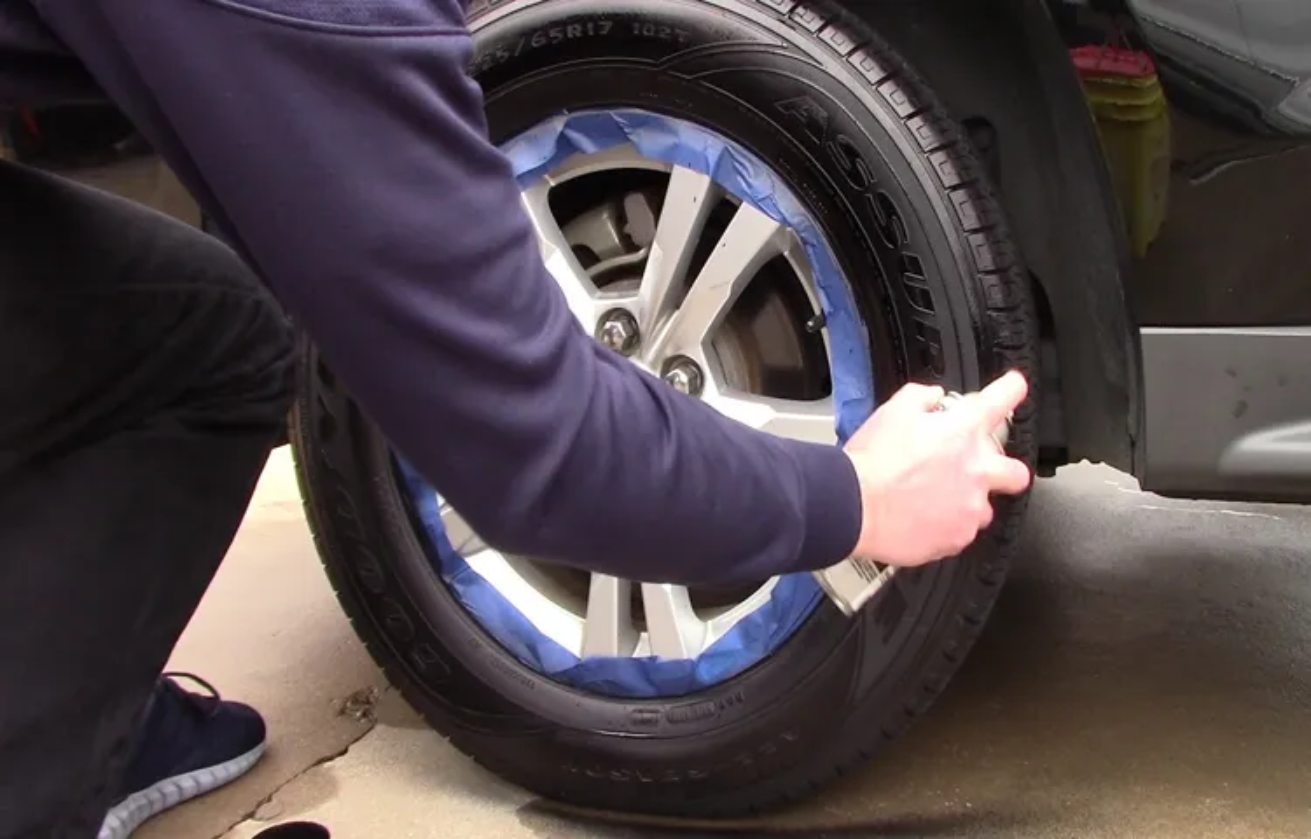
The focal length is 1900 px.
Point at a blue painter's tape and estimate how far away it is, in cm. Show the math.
Pixel: (846, 399)
Edge pixels: (626, 693), (710, 131)
Apparent size = √((710 - 626)² + (693 - 131)²) = 568 px
Actual size ≈ 47.3 cm
Depth = focal length × actual size / apparent size = 1900 × 47.3 / 568 = 158.2 cm
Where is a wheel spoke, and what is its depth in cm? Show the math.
Pixel: (673, 243)
Edge pixels: (645, 332), (696, 172)
Apparent size = √((696 - 645)² + (332 - 172)²) = 168 px
Actual size ≈ 13.8 cm
Depth = focal length × actual size / apparent size = 1900 × 13.8 / 168 = 156.1 cm
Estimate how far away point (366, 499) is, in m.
1.67
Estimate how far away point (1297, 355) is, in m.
1.41
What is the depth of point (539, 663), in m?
1.67
